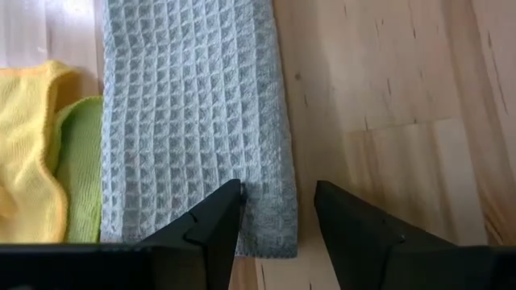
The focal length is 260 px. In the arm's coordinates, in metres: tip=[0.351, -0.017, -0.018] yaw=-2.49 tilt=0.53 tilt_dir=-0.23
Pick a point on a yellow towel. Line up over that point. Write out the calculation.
Yellow towel: pixel (38, 89)
Where the gripper would land: (284, 192)
Gap right in the picture ≈ -0.153 m
Gap up in the picture ≈ 0.058 m
Picture right, in the arm's axes = (cos(yaw), sin(yaw)) = (cos(-2.49), sin(-2.49)) = (-0.795, -0.606)
Picture up, in the arm's axes = (-sin(yaw), cos(yaw)) = (0.606, -0.795)
Move = gap right · picture right + gap up · picture up = -0.153 · (-0.795, -0.606) + 0.058 · (0.606, -0.795) = (0.157, 0.047) m
Target = tip + move = (0.351, -0.017) + (0.157, 0.047) = (0.508, 0.030) m
Length of the move = √(0.157² + 0.047²) = 0.164 m
Lined up to begin with (within 0.02 m)? 0.164 ≥ 0.02, so no
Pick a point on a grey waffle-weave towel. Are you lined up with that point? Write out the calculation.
Grey waffle-weave towel: pixel (196, 133)
Where the gripper would land: (284, 192)
Gap right in the picture ≈ -0.036 m
Gap up in the picture ≈ 0.025 m
Picture right, in the arm's axes = (cos(yaw), sin(yaw)) = (cos(-2.49), sin(-2.49)) = (-0.795, -0.606)
Picture up, in the arm's axes = (-sin(yaw), cos(yaw)) = (0.606, -0.795)
Move = gap right · picture right + gap up · picture up = -0.036 · (-0.795, -0.606) + 0.025 · (0.606, -0.795) = (0.044, 0.002) m
Target = tip + move = (0.351, -0.017) + (0.044, 0.002) = (0.395, -0.015) m
Length of the move = √(0.044² + 0.002²) = 0.044 m
Lined up (within 0.02 m)? 0.044 ≥ 0.02, so no
